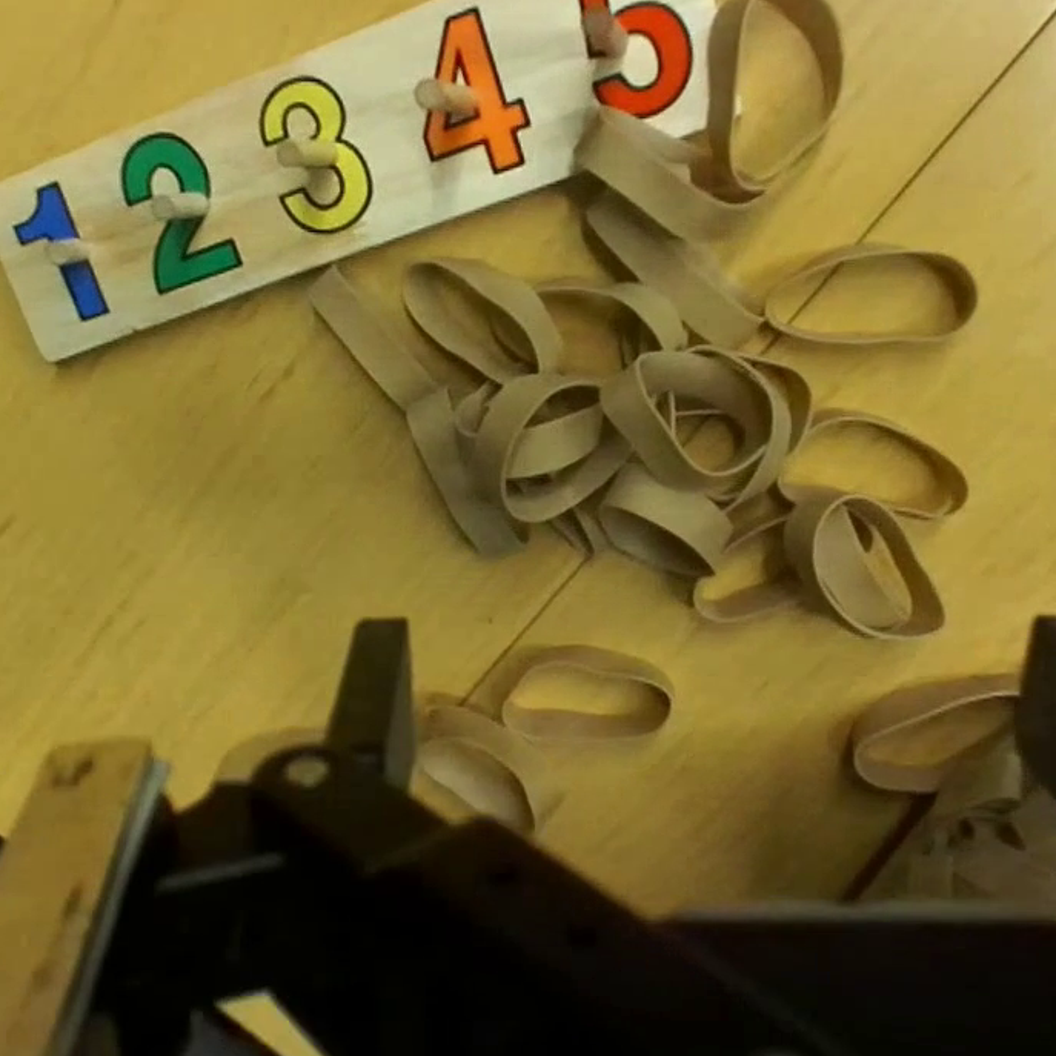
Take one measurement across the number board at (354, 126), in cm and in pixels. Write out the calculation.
True size ~ 5.2 cm
Edge pixels: (325, 47), (394, 236)
Size in pixels = sqrt((394 - 325)**2 + (236 - 47)**2) = 201 px
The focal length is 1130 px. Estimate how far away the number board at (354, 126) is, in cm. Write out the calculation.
Depth = focal length * true size / size in pixels = 1130 * 5.2 / 201 = 29.2 cm
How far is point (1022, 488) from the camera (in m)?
0.307
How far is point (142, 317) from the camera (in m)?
0.331
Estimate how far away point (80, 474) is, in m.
0.361
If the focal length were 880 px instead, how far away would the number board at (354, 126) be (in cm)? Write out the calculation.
Depth = focal length * true size / size in pixels = 880 * 5.2 / 201 = 22.8 cm
